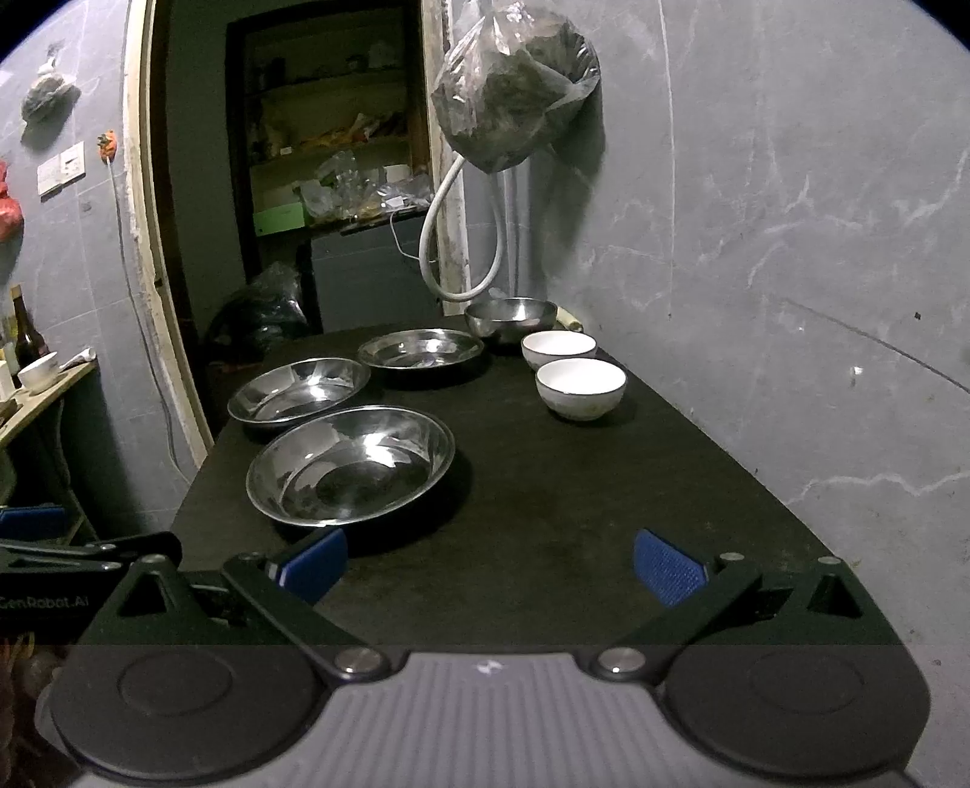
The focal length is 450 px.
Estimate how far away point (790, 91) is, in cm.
19.4
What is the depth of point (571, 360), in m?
0.47
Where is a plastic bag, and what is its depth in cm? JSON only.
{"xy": [520, 75], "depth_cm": 41.9}
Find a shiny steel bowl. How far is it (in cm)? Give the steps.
Position in the image: (503, 327)
Endpoints: (468, 324), (556, 317)
Apparent size = √((556 − 468)² + (324 − 317)²) = 88 px
Actual size ≈ 11.5 cm
Distance = focal length × actual size ÷ apparent size = 450 × 11.5 ÷ 88 = 58.8 cm
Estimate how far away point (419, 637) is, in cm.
22.6
